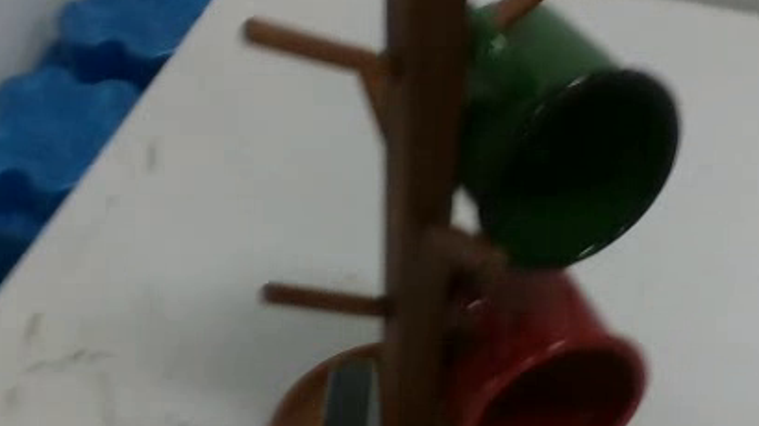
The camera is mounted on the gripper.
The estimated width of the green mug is 8.5 cm.
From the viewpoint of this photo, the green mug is 45.5 cm away.
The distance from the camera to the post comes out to 43.6 cm.
